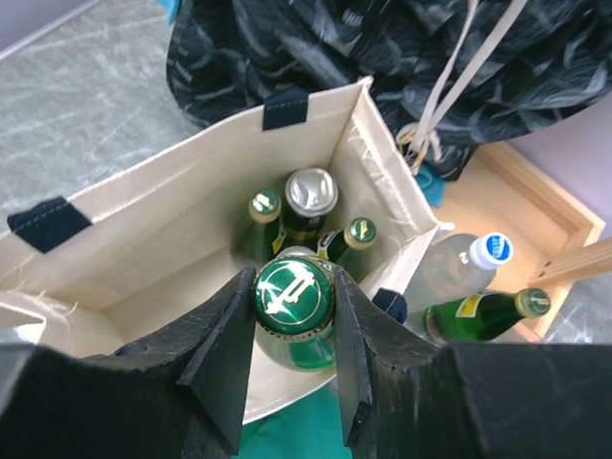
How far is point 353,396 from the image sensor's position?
8.2cm

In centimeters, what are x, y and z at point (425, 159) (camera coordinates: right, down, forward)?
(16.5, -9.7, 54.4)

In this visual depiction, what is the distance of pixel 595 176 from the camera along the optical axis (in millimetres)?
545

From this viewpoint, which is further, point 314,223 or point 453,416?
point 314,223

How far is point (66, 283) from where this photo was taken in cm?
30.6

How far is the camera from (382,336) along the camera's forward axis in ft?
0.27

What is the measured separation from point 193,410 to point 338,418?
0.42 metres

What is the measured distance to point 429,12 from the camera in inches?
13.48

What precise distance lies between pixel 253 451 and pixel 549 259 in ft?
1.64

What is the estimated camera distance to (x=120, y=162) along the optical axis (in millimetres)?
540

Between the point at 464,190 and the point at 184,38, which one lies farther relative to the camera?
the point at 464,190

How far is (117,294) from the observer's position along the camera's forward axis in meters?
0.46

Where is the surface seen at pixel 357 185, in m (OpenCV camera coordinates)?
(0.052, -0.045, 0.403)

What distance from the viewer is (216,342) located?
87 mm

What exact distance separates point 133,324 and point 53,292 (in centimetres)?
18.5

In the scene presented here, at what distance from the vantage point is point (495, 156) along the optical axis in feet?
2.00

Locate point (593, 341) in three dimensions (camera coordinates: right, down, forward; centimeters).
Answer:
(42.0, 16.3, 56.6)

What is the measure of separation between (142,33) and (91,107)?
0.502 ft

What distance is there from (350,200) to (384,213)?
0.07 m

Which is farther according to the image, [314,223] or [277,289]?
[314,223]

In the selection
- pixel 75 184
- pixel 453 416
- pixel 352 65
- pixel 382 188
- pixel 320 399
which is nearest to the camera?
pixel 453 416

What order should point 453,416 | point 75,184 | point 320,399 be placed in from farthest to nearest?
point 75,184 → point 320,399 → point 453,416

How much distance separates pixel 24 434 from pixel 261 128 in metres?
0.30
